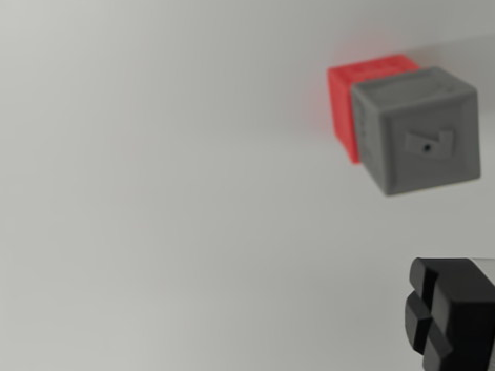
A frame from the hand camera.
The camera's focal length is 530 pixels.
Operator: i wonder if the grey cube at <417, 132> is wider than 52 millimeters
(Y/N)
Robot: Y
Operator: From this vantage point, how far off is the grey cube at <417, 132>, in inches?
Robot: 11.8 inches
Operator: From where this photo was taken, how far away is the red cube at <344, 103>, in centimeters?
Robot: 36.0 centimeters
